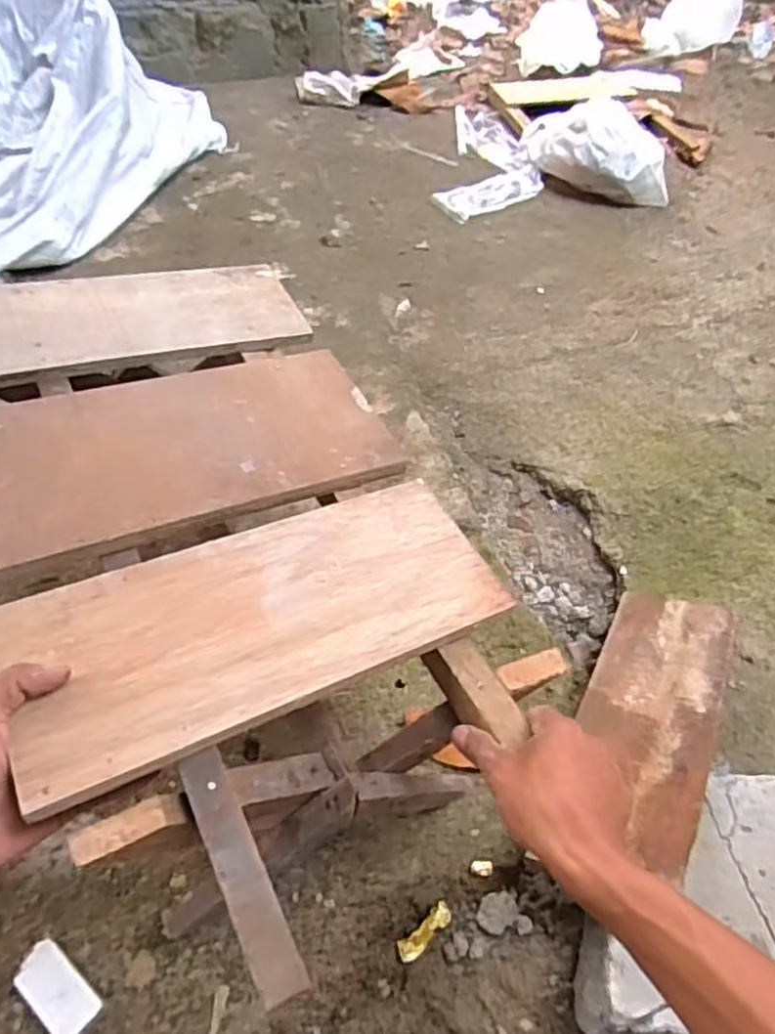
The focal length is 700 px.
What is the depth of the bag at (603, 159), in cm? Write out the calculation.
Opposite edges: (520, 138), (667, 187)
Actual size: about 30.2 cm
Size in pixels = sqrt((667 - 520)^2 + (187 - 138)^2) = 155 px
Distance = focal length * actual size / size in pixels = 700 * 30.2 / 155 = 136.4 cm
